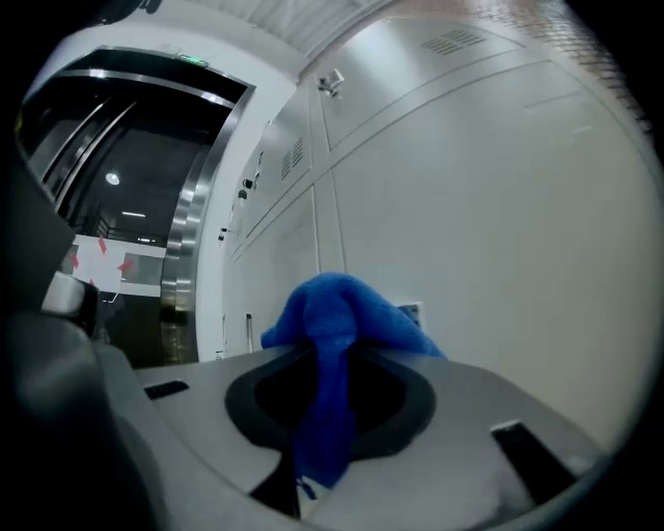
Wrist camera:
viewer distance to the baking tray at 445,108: Baking tray not visible
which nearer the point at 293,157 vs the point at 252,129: The point at 293,157
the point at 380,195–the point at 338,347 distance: 111 mm
